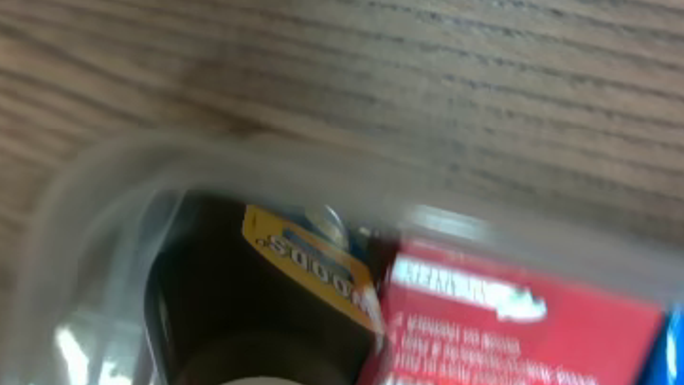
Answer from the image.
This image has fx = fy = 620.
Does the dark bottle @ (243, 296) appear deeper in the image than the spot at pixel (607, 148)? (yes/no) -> no
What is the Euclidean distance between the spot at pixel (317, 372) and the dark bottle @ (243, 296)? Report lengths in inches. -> The distance is about 0.7 inches.
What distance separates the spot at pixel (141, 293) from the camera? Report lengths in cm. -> Looks like 17.7 centimeters.
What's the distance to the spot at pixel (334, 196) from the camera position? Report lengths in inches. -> I'd say 7.2 inches.
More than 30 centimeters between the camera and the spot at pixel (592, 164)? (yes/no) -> no
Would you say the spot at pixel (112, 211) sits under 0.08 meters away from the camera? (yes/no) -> no
